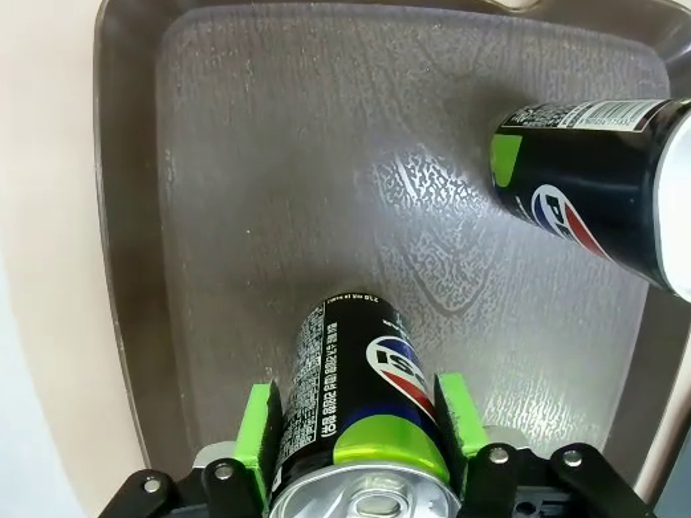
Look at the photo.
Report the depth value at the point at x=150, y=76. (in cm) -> That's 18.6 centimetres.
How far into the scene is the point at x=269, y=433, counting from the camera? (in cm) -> I'd estimate 13.8 centimetres.
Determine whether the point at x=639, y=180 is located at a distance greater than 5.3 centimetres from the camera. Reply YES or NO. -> YES
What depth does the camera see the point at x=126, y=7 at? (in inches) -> I'd estimate 6.3 inches.
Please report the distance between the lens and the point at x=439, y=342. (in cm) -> I'd estimate 23.0 centimetres.
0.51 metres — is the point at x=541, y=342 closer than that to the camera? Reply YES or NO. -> YES
